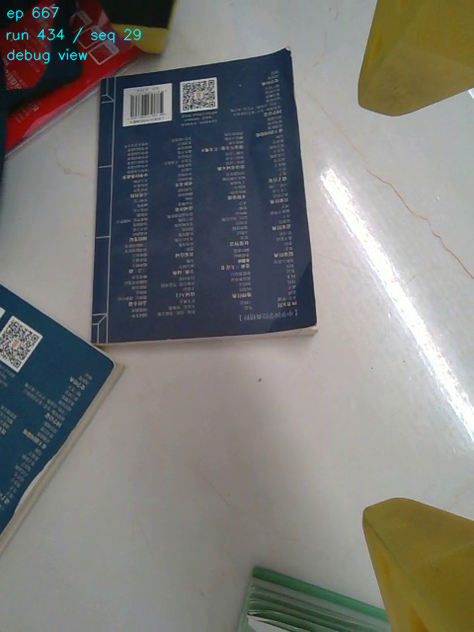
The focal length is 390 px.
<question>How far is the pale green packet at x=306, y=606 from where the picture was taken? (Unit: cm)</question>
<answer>19 centimetres.</answer>
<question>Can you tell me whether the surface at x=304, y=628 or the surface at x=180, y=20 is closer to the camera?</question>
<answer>The surface at x=304, y=628.</answer>
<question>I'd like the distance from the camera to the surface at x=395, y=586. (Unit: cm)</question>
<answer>7 centimetres.</answer>
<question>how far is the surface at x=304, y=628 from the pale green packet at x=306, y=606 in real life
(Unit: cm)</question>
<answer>1 centimetre.</answer>
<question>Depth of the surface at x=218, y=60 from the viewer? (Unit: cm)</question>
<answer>27 centimetres.</answer>
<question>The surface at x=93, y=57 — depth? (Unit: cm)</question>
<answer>27 centimetres.</answer>
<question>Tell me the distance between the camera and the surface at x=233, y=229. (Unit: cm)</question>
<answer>23 centimetres.</answer>
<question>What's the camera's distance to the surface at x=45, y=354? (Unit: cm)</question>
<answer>22 centimetres.</answer>
